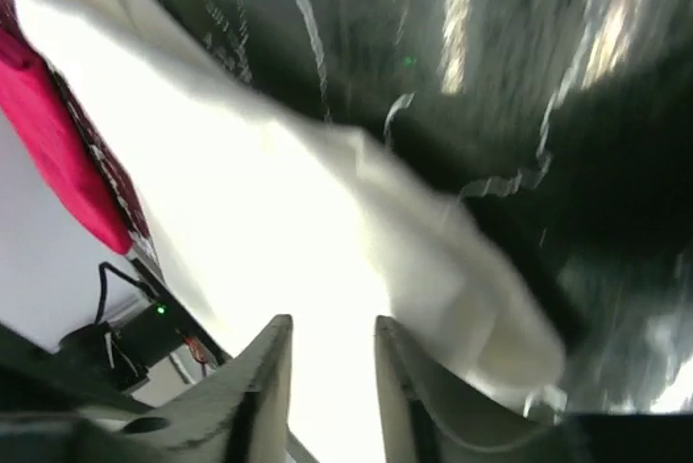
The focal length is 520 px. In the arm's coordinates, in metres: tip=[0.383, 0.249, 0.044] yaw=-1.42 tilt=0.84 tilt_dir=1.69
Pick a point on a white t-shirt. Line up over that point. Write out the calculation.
White t-shirt: at (281, 226)
Going straight down, the gripper lands at: (362, 301)
Offset right in the picture ~ -0.041 m
Offset up in the picture ~ 0.001 m
Picture right, in the arm's axes = (cos(yaw), sin(yaw)) = (cos(-1.42), sin(-1.42)) = (0.150, -0.989)
Picture up, in the arm's axes = (-sin(yaw), cos(yaw)) = (0.989, 0.150)
Move = offset right * picture right + offset up * picture up = -0.041 * (0.150, -0.989) + 0.001 * (0.989, 0.150) = (-0.005, 0.041) m
Target = tip + move = (0.383, 0.249) + (-0.005, 0.041) = (0.378, 0.290) m
Distance to move = sqrt((-0.005)**2 + 0.041**2) = 0.041 m
Lined up to begin with (within 0.02 m)? 0.041 >= 0.02, so no
